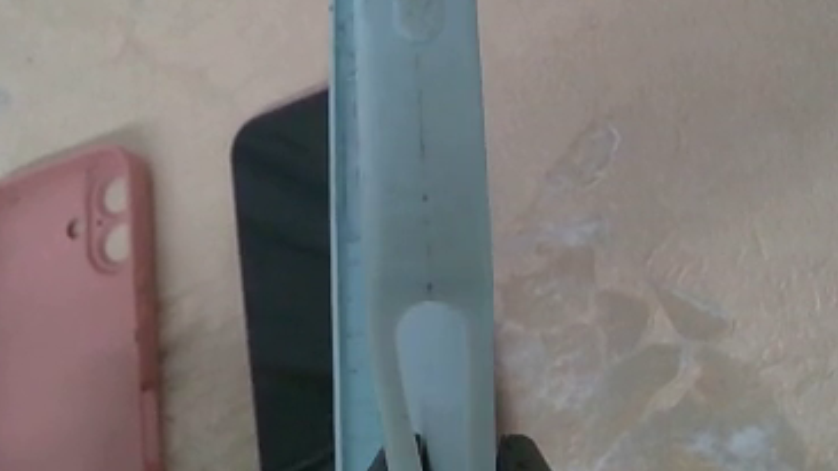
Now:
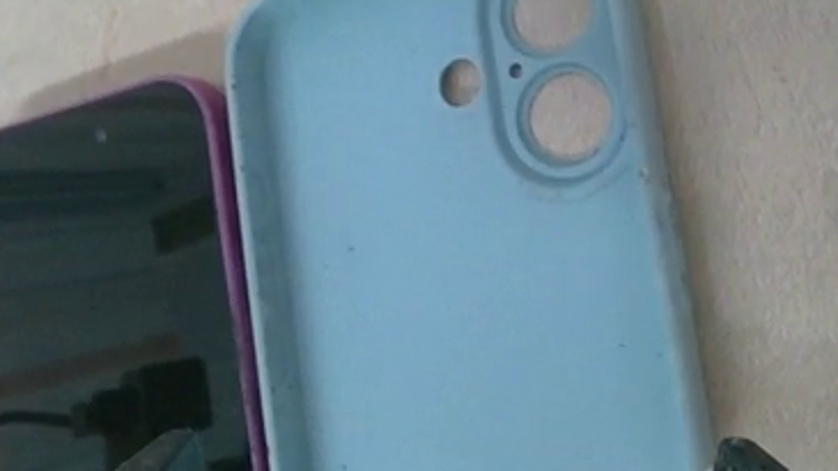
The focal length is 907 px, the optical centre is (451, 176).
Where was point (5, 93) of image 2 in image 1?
[243, 100]
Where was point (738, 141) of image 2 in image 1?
[727, 60]
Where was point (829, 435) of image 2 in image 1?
[794, 190]
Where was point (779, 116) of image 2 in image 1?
[746, 45]
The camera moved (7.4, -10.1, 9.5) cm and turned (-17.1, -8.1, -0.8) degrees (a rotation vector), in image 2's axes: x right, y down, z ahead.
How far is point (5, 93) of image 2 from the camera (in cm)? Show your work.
In image 1: (243, 100)
Lens distortion: small
Without the rotation = (243, 100) rotated by (17.1, 8.1, 0.8) degrees = (368, -186)
Parallax in x = 368 - 5 = 363 px
Pixels from centre = 368 - 451 = -83 px
Depth = (focal length × move right - pixels from centre × move ahead) / parallax = (907 × 7.4 - (-83) × 9.5) / 363 = (6711.8 - (-788.5)) / 363 = 7500.3 / 363 = 20.7 cm
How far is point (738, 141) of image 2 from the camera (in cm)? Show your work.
In image 1: (727, 60)
Lens distortion: small
Without the rotation = (727, 60) rotated by (17.1, 8.1, 0.8) degrees = (913, -247)
Parallax in y = -247 - 141 = -388 px
Pixels from centre = -247 - 176 = -423 px
Depth = (focal length × move down - pixels from centre × move ahead) / parallax = (907 × (-10.1) - (-423) × 9.5) / (-388) = (-9160.7 - (-4018.5)) / (-388) = -5142.2 / (-388) = 13.3 cm
